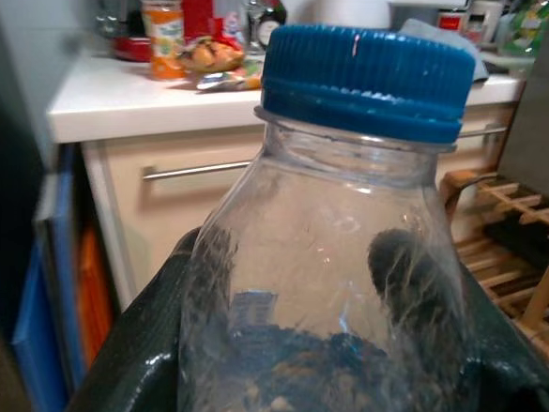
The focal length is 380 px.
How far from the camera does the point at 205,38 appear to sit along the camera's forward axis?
0.487 metres

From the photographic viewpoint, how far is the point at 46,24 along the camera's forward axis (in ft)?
2.755

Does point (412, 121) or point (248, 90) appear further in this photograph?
point (248, 90)

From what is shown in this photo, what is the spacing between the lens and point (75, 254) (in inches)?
17.78

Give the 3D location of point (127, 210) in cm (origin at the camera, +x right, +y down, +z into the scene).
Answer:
(-18.8, 0.6, 48.9)

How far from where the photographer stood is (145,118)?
1.457 feet

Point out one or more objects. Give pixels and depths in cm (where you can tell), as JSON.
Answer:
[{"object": "blue cap", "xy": [365, 74], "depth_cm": 5.8}, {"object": "clear plastic bottle", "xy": [332, 263]}]

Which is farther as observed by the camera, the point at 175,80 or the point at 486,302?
the point at 175,80

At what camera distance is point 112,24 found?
767mm

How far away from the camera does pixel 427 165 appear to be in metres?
0.066

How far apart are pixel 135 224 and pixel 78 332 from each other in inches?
5.66

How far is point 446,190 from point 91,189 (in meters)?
0.595

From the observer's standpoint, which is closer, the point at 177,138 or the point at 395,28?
the point at 177,138

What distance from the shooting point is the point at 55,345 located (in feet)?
1.395

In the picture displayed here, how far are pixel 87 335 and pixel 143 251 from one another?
122 millimetres

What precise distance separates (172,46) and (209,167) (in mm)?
184

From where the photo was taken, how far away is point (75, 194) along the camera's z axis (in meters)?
0.462

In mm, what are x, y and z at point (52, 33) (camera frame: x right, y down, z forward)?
(-495, -385, 847)
